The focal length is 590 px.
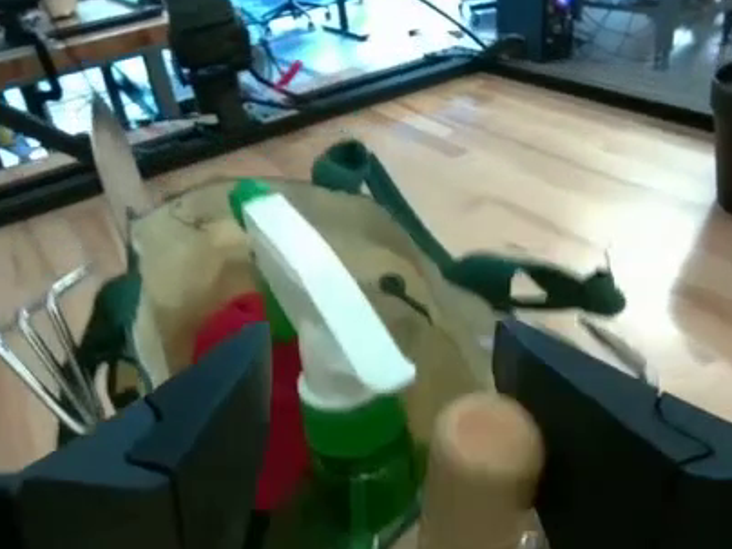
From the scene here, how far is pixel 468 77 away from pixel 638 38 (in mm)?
3149

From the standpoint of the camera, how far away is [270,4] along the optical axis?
4.74 m

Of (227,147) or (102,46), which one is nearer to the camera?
(227,147)

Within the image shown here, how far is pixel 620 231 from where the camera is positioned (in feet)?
1.49

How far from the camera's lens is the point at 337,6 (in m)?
4.61

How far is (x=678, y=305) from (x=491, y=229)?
0.487 feet

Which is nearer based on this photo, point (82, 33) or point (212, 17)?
point (212, 17)

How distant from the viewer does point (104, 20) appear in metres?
1.57

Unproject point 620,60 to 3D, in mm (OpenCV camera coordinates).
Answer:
(1485, -1250, 3442)

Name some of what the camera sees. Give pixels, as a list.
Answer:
- light wooden handle (490, 448)
- silver fork (49, 359)
- trowel blade (113, 160)

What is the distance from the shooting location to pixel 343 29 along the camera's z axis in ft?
14.88

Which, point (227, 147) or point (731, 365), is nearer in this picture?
point (731, 365)

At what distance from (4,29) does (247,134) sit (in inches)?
46.74

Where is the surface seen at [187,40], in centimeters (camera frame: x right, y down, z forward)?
(-18.9, -24.8, 60.6)

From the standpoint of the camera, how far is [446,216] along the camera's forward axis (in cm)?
50.3

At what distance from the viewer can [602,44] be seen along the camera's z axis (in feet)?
11.50

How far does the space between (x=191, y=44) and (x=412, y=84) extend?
30.1 cm

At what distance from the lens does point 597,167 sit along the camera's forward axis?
546 mm
